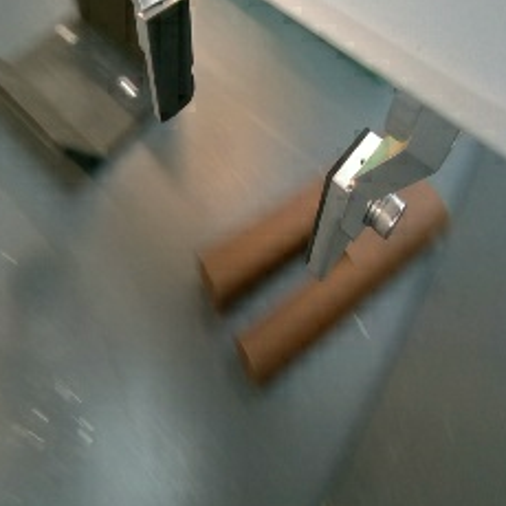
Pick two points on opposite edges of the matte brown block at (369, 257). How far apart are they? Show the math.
Real size: about 15.0 cm
Opposite edges: (246, 368), (438, 197)
Size in the image = sqrt((438 - 246)^2 + (368 - 197)^2) = 257 px
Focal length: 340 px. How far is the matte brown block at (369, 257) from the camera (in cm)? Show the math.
Depth = focal length * real size / size in the image = 340 * 15.0 / 257 = 19.8 cm
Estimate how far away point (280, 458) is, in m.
0.175
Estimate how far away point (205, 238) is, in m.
0.226
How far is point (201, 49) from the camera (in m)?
0.306
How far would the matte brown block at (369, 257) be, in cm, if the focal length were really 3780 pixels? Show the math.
Depth = focal length * real size / size in the image = 3780 * 15.0 / 257 = 220.6 cm
